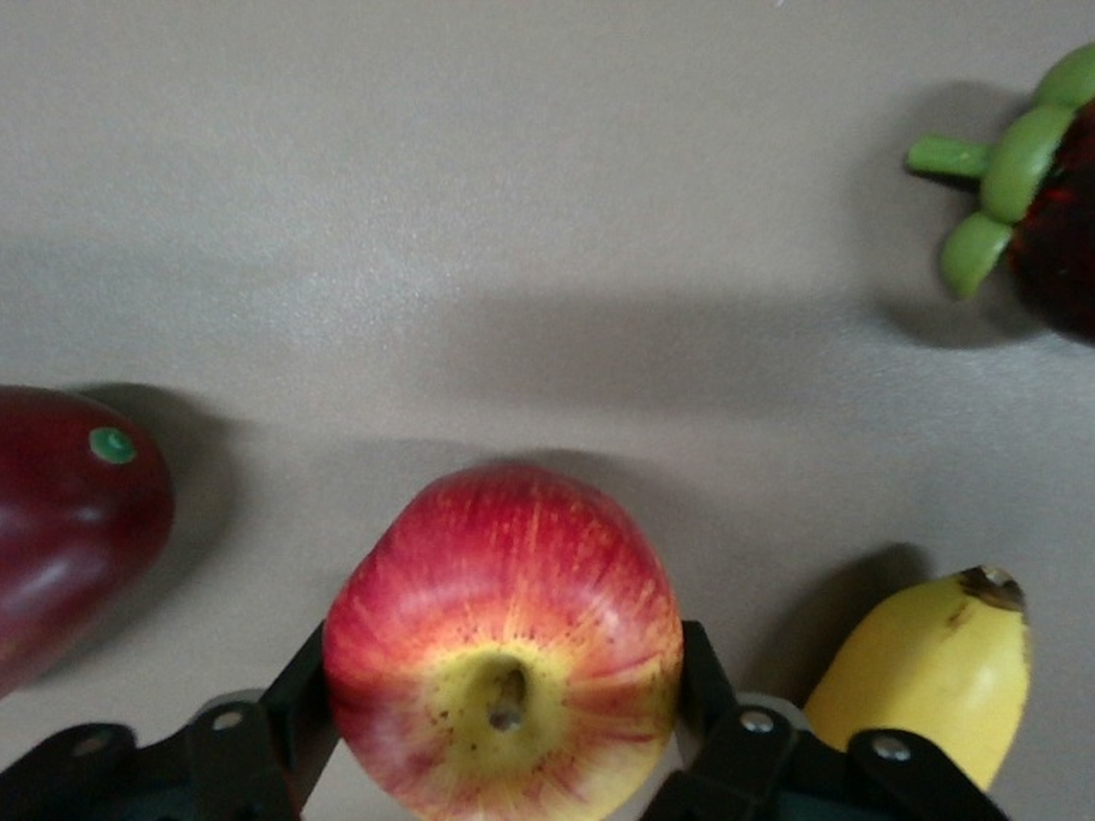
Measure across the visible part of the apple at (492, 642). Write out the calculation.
Physical span ≈ 7.0 cm
Edges: (324, 642), (681, 642)
Span in pixels = 681 − 324 = 357 px
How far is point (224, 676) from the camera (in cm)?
19.0
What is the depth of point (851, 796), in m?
0.101
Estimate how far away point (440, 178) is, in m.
0.167
